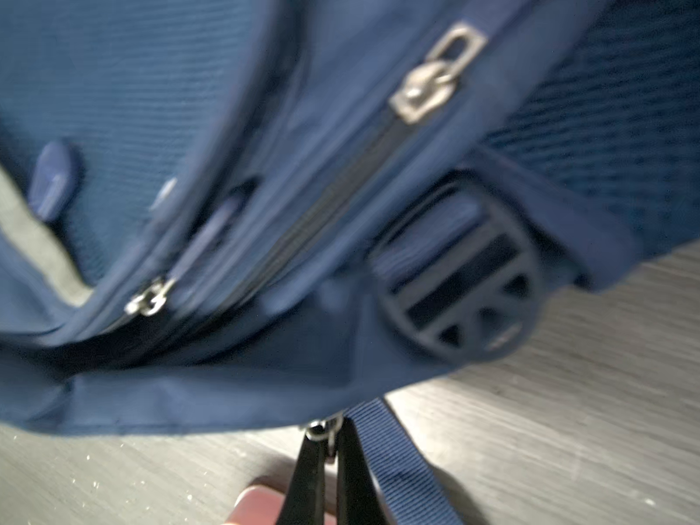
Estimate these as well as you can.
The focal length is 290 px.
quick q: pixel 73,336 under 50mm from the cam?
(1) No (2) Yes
1
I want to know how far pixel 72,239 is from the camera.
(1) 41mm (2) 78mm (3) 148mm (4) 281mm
2
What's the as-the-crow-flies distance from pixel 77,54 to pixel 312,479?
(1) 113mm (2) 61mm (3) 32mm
1
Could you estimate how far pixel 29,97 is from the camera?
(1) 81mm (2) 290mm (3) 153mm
1
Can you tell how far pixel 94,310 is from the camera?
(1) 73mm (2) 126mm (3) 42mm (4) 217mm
1
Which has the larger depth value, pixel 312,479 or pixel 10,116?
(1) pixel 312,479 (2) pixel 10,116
2
